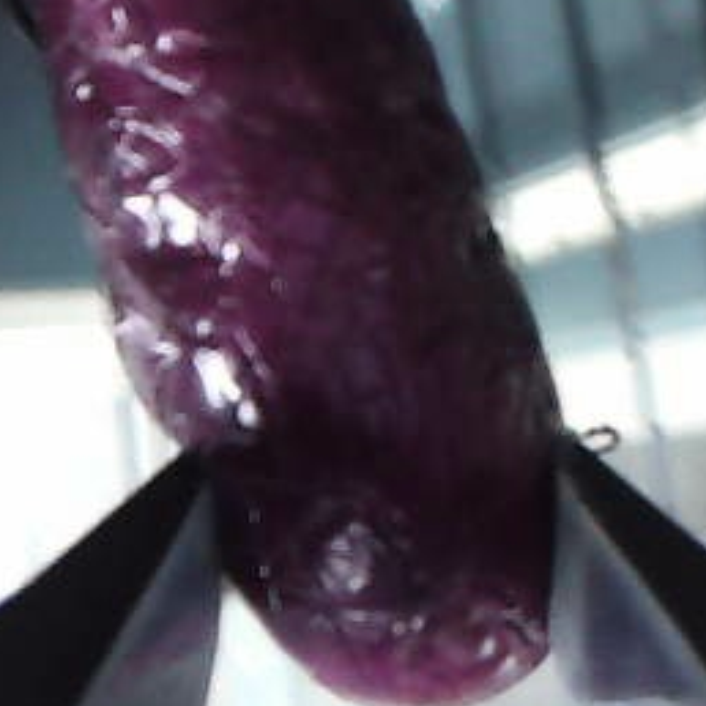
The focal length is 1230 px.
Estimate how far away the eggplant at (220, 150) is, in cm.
11.4
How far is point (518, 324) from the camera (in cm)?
11.8
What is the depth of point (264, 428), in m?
0.109
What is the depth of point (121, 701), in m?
0.089
